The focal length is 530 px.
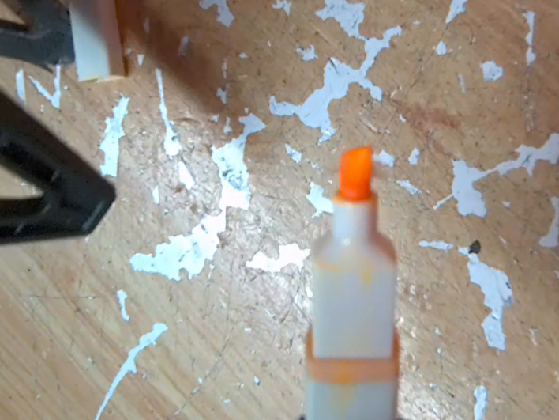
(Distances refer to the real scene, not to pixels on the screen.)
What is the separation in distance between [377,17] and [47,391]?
18.4cm

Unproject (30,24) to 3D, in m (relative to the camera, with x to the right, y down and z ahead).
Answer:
(-0.084, -0.061, 0.191)

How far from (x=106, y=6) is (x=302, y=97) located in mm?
76

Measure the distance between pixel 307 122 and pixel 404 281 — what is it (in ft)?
0.190

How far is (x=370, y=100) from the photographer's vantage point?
0.543 ft

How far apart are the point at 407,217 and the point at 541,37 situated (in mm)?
66

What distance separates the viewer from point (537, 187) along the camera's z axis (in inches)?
5.97

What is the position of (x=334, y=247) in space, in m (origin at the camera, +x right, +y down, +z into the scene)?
(0.008, 0.005, 0.075)

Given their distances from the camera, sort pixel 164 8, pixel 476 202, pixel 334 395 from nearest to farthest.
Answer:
pixel 334 395, pixel 476 202, pixel 164 8

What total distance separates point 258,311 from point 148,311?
4.4cm

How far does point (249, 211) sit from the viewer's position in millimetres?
187

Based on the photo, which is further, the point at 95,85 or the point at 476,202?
the point at 95,85

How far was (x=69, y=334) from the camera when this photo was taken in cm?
22.2

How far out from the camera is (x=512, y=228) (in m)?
0.156

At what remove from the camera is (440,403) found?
0.173m

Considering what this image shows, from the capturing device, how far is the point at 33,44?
19.5cm

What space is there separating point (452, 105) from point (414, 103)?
0.039ft

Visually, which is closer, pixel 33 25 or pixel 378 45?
pixel 378 45

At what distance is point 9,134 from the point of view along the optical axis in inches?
4.60

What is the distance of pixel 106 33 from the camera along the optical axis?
7.49 inches

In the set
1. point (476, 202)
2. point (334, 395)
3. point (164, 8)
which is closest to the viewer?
point (334, 395)

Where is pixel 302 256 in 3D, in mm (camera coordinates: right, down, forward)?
(9, 14, 183)

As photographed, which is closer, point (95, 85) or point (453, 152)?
point (453, 152)
